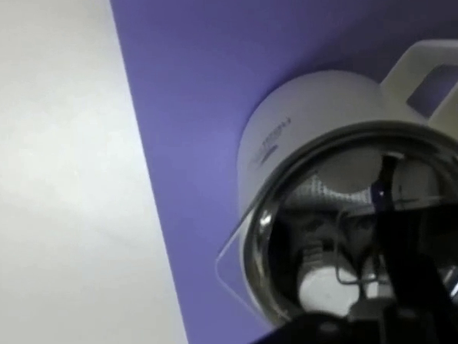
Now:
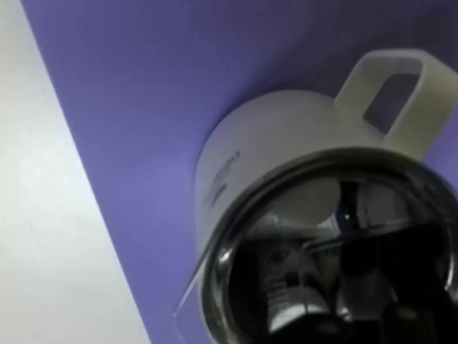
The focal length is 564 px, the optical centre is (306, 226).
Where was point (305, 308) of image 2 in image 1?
[335, 271]
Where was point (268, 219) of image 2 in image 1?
[312, 182]
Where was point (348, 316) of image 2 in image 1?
[373, 285]
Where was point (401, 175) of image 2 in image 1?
[441, 152]
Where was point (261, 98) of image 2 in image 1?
[310, 75]
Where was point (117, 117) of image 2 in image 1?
[174, 79]
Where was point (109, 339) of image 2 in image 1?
[139, 290]
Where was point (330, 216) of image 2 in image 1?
[368, 187]
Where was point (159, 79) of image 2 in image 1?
[217, 47]
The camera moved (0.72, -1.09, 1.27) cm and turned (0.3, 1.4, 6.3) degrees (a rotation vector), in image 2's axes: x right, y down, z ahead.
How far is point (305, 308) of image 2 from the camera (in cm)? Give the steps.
In image 1: (335, 271)
Lens distortion: small
Corrected for the turn = (335, 271) rotated by (-0.3, -1.4, -6.3) degrees = (326, 271)
Parallax in y = 271 - 308 = -37 px
Pixels from centre = 271 - 226 = 45 px
Depth = (focal length * move down - pixels from centre * move ahead) / parallax = (564 * (-1.09) - 45 * 1.27) / (-37) = (-614.76 - 57.15) / (-37) = -671.91 / (-37) = 18.2 cm
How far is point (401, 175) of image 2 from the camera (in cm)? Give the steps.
In image 1: (441, 152)
Lens distortion: small
Corrected for the turn = (441, 152) rotated by (-0.3, -1.4, -6.3) degrees = (418, 142)
Parallax in y = 142 - 175 = -33 px
Pixels from centre = 142 - 226 = -84 px
Depth = (focal length * move down - pixels from centre * move ahead) / parallax = (564 * (-1.09) - (-84) * 1.27) / (-33) = (-614.76 - (-106.68)) / (-33) = -508.08 / (-33) = 15.4 cm
